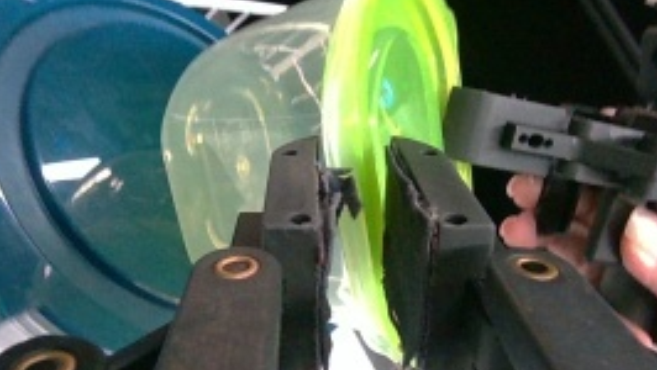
(1) distance camera the teal lid at (65, 131)
[a] 28.8 centimeters [b] 14.8 centimeters
Solution: b
(2) How far away from the viewer does the spot at pixel (122, 255) sit?
[a] 6.6 centimeters [b] 21.0 centimeters [c] 9.7 centimeters [d] 14.3 centimeters
Solution: d
(3) Estimate the camera's range to the spot at pixel (161, 156).
[a] 26.4 centimeters [b] 17.1 centimeters
Solution: b
(4) I need the depth offset of the spot at pixel (144, 198) relative to the spot at pixel (142, 368), please.
[a] 9.3 centimeters [b] 13.5 centimeters
Solution: a
